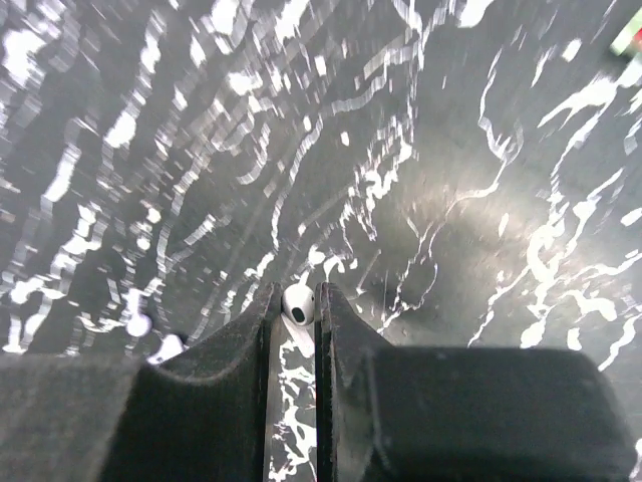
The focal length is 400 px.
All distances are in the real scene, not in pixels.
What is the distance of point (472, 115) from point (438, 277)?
3.63 inches

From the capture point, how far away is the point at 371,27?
235 millimetres

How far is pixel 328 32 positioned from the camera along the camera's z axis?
243 millimetres

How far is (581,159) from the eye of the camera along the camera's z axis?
20.3cm

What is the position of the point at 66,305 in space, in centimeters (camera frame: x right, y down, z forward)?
(-20.1, 4.8, 30.8)

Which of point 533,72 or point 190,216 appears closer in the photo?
point 533,72

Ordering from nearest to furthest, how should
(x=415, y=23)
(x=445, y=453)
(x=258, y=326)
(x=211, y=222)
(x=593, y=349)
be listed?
(x=445, y=453) < (x=258, y=326) < (x=593, y=349) < (x=415, y=23) < (x=211, y=222)

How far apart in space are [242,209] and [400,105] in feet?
0.39

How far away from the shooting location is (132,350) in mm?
289

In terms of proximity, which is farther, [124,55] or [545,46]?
[124,55]

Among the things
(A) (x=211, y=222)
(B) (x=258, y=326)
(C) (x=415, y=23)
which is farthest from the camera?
(A) (x=211, y=222)

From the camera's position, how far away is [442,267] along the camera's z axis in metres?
0.22

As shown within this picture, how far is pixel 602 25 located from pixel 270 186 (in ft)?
0.65

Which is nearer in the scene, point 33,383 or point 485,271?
point 33,383

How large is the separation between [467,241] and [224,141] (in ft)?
0.55

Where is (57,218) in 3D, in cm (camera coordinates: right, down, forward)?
(-21.0, -2.1, 31.0)

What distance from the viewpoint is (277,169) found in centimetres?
25.4

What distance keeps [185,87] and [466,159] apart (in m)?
0.20

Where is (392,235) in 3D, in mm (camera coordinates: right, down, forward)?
(42, -5, 232)

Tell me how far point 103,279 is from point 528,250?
29.0 centimetres

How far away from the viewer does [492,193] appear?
0.22 meters

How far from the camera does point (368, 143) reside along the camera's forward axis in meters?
0.24

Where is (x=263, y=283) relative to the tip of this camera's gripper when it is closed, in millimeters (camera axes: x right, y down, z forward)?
(-30, 8, 108)

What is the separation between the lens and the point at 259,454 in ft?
0.26

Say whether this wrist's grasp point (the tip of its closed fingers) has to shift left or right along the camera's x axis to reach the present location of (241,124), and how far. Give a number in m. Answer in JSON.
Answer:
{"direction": "left", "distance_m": 0.045}

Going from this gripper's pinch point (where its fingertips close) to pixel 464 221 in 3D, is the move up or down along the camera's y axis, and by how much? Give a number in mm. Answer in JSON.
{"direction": "up", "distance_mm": 30}

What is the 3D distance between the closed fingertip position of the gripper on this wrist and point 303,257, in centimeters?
10.0
